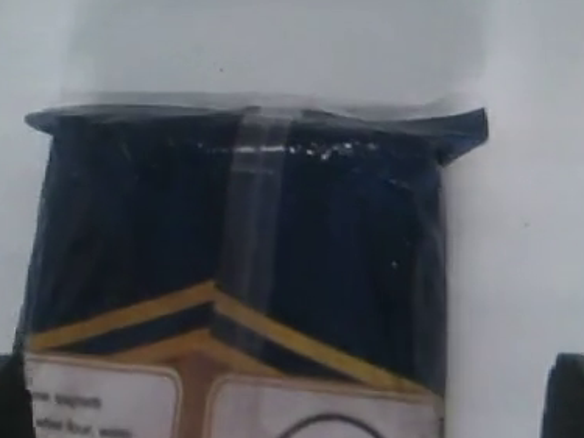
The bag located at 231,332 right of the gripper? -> no
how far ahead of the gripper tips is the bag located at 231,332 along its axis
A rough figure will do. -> 2 centimeters in the pointing direction.
